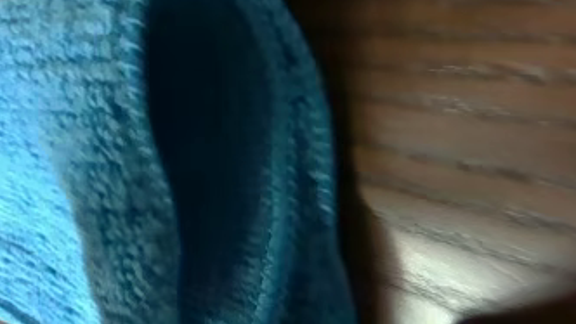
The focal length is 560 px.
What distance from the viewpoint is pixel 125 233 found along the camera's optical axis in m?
0.09

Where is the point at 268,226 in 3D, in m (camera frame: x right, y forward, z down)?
(-0.004, 0.098, 0.011)

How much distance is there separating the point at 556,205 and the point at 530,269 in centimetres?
1.1

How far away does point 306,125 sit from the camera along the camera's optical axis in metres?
0.10

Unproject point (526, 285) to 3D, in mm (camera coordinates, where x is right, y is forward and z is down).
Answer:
(35, 89, 18)

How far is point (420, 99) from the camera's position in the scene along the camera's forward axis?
0.09 m

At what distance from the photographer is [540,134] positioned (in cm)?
8.3

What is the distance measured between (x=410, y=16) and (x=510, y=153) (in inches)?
0.98

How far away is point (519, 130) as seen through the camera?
0.09 meters

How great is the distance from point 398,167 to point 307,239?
0.78 inches

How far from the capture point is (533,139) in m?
0.08

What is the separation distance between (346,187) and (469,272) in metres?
0.02

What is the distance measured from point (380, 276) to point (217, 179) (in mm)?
34

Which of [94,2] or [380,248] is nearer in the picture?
[94,2]

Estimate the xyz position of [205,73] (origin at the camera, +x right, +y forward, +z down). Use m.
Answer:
(-0.014, 0.095, -0.015)

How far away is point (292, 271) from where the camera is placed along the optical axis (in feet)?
0.33

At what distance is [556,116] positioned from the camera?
0.08 meters

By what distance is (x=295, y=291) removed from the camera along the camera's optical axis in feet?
0.33

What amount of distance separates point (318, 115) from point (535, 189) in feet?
0.11
